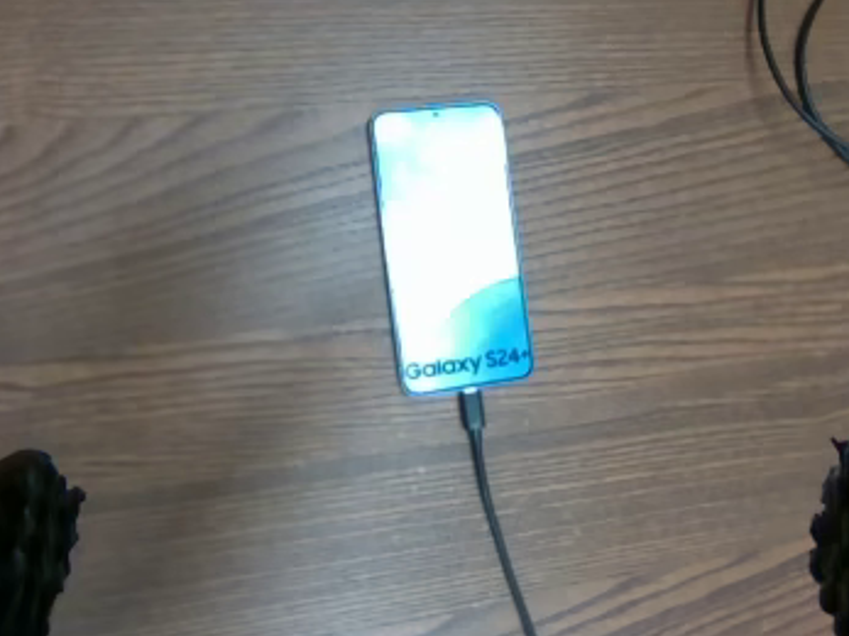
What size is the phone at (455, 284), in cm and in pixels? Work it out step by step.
Physical size: about 15.7 cm
Edges: (434, 105), (468, 387)
Size in pixels = sqrt((468 - 434)^2 + (387 - 105)^2) = 284 px
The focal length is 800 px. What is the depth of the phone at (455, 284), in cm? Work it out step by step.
Distance from the camera = focal length * physical size / size in pixels = 800 * 15.7 / 284 = 44.2 cm
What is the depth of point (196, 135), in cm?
42.7
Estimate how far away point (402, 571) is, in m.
0.427
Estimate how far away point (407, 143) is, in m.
0.443
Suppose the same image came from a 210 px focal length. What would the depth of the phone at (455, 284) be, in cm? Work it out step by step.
Distance from the camera = focal length * physical size / size in pixels = 210 * 15.7 / 284 = 11.6 cm
